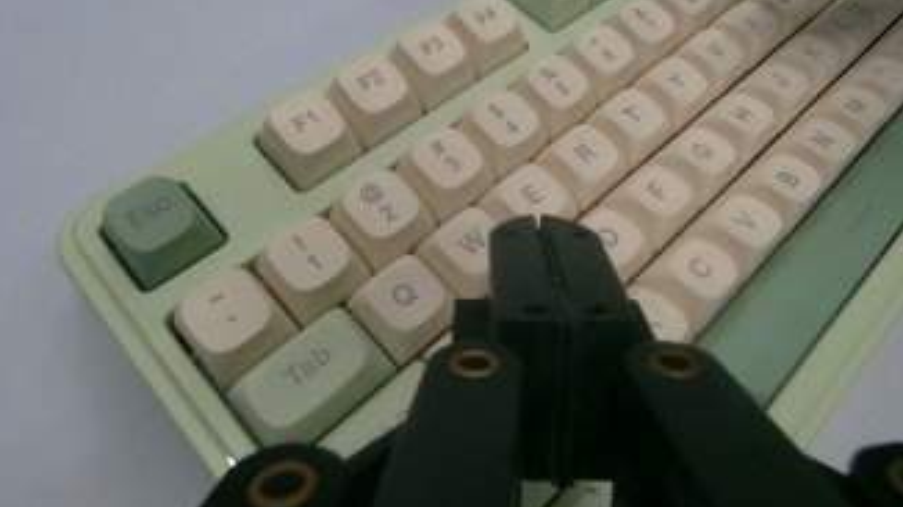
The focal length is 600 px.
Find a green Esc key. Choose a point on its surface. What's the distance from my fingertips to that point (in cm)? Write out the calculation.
Where the fingertips would meet: pixel (525, 273), depth ≈ 11.4 cm
Green Esc key: pixel (162, 231), depth ≈ 12.0 cm
Forward = object depth - fingertip depth = 12.0 - 11.4 = 0.6 cm
Right of the fingertips ≈ -7.2 cm
Down from the fingertips ≈ -0.8 cm
Straight-line distance = √(forward² + right² + down²) = √(0.6² + (-7.2)² + (-0.8)²) = 7.3 cm
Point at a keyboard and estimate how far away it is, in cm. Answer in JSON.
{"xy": [768, 128], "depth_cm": 15.7}
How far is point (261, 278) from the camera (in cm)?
12.6
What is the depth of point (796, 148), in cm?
15.4
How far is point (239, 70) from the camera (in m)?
0.20
